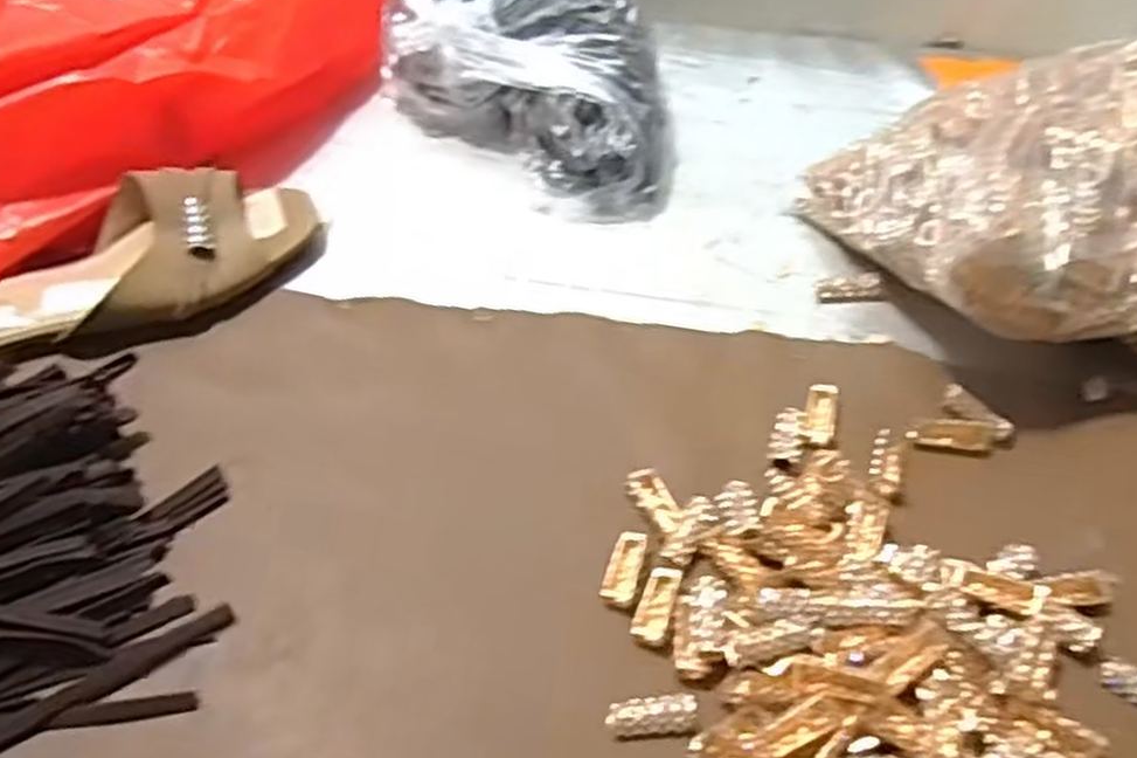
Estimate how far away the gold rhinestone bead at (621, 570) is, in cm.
43.2
